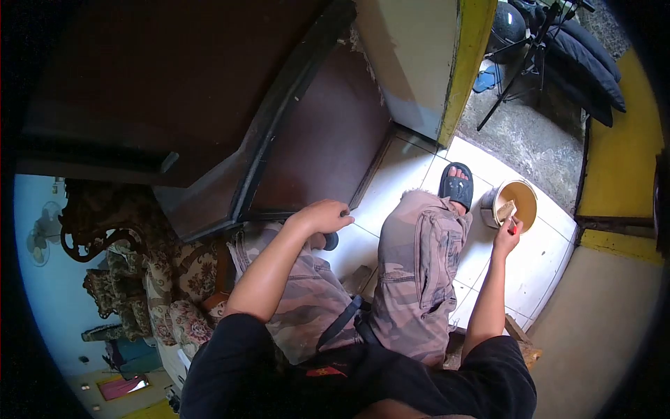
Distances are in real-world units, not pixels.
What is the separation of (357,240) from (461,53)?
2.603ft

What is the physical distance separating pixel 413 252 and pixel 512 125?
0.898 meters

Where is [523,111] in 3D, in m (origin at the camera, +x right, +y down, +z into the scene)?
(0.882, -0.451, 0.689)

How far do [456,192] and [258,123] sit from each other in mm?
660

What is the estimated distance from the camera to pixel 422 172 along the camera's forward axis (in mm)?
805

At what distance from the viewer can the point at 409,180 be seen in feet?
2.705

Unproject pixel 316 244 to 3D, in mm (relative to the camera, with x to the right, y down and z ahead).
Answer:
(-103, 155, 808)

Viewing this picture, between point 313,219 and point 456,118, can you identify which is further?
point 456,118

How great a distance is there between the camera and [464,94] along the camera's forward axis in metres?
0.346

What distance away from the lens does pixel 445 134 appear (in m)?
0.616

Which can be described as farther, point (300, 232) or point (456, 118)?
point (456, 118)

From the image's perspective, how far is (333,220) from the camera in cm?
41.1

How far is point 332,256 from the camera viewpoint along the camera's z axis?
0.925 m

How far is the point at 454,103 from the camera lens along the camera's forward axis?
1.321 ft

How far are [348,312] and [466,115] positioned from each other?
3.001 ft

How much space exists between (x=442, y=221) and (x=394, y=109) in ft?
1.519

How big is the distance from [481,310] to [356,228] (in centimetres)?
60.5

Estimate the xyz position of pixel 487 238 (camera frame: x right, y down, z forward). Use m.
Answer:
(0.584, 0.138, 0.715)

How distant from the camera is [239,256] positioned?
1.355 feet

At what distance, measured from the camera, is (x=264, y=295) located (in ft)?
1.100
